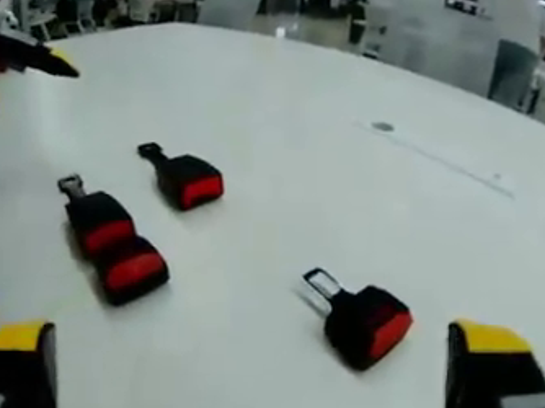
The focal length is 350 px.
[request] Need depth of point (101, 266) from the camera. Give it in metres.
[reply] 0.221 metres
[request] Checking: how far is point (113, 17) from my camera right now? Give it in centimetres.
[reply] 426.5 centimetres
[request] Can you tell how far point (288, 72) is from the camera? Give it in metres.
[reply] 0.826 metres
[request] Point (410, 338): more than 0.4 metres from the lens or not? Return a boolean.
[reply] False
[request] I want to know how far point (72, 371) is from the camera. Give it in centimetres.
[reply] 17.6 centimetres
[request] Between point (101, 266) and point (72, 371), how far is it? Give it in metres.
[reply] 0.079 metres
